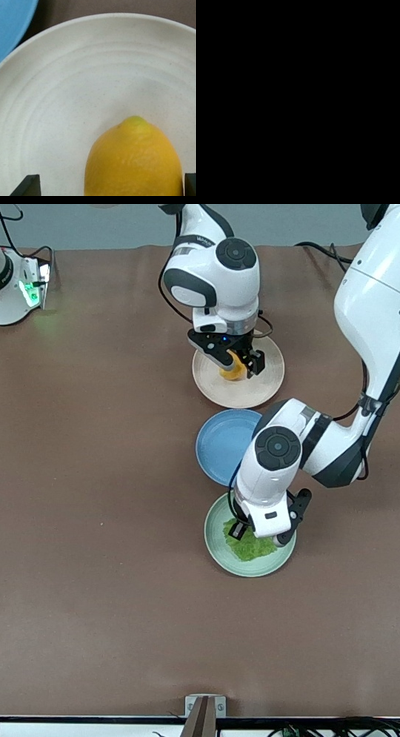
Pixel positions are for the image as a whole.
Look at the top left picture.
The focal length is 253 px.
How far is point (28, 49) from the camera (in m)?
0.156
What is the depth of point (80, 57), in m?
0.172
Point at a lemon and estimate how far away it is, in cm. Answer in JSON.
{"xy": [134, 180], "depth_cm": 13.4}
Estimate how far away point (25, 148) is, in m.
0.187
